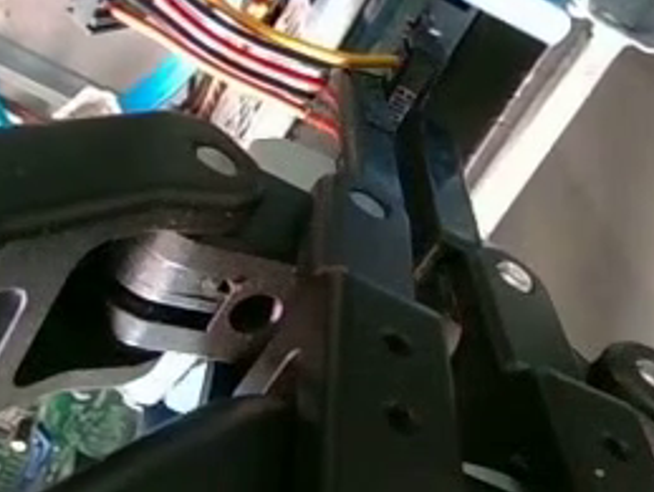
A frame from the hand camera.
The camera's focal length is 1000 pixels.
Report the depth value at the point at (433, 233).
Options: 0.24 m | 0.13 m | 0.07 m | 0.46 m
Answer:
0.13 m
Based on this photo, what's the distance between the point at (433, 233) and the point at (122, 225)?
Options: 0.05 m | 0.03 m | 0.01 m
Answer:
0.05 m
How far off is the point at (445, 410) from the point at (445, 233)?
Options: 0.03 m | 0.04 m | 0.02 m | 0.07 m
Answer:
0.04 m
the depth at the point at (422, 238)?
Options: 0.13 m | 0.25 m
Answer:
0.13 m
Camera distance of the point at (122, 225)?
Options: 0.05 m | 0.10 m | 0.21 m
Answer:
0.10 m
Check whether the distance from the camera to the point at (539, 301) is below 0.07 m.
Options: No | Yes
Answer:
No
